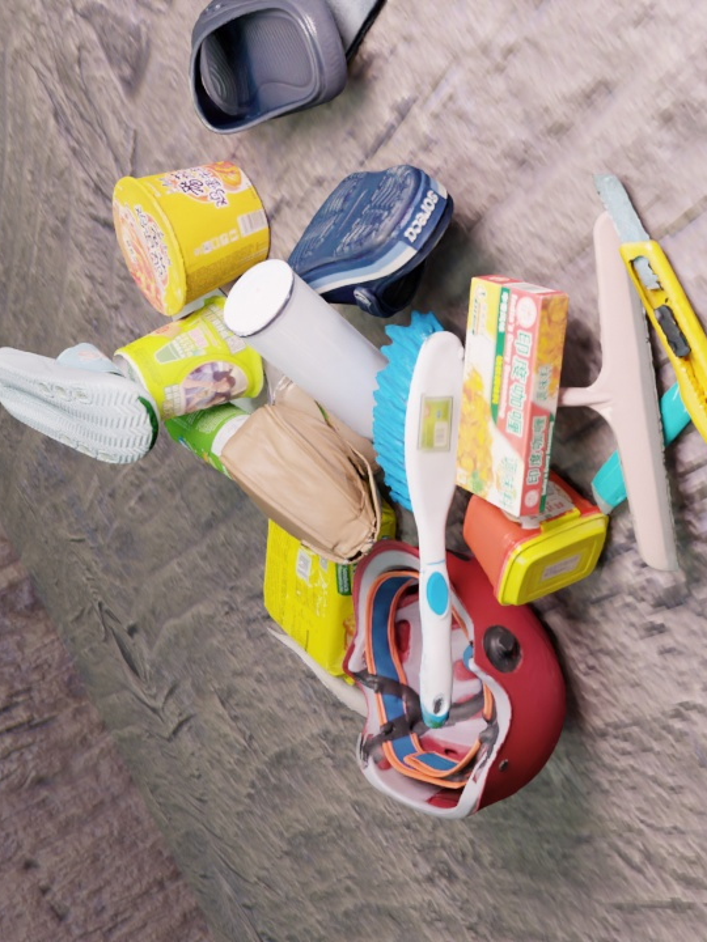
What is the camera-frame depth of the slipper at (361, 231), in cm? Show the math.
Opposite edges: (416, 167), (331, 303)
Actual size parallel to the image plane ~ 12.5 cm
Apparent size = sqrt((416 - 331)**2 + (303 - 167)**2) = 160 px
Focal length ~ 1200 px
Distance from the camera = focal length * actual size / apparent size = 1200 * 12.5 / 160 = 93.8 cm
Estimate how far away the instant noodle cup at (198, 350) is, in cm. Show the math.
Opposite edges: (114, 359), (225, 299)
Actual size parallel to the image plane ~ 12.7 cm
Apparent size = sqrt((225 - 114)**2 + (359 - 299)**2) = 126 px
Distance from the camera = focal length * actual size / apparent size = 1200 * 12.7 / 126 = 121.0 cm
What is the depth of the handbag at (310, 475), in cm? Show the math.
Opposite edges: (238, 427), (377, 538)
Actual size parallel to the image plane ~ 15.0 cm
Apparent size = sqrt((377 - 238)**2 + (538 - 427)**2) = 178 px
Distance from the camera = focal length * actual size / apparent size = 1200 * 15.0 / 178 = 101.1 cm
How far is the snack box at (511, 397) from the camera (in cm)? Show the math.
Opposite edges: (530, 283), (504, 513)
Actual size parallel to the image plane ~ 16.2 cm
Apparent size = sqrt((530 - 504)**2 + (513 - 283)**2) = 231 px
Distance from the camera = focal length * actual size / apparent size = 1200 * 16.2 / 231 = 84.2 cm
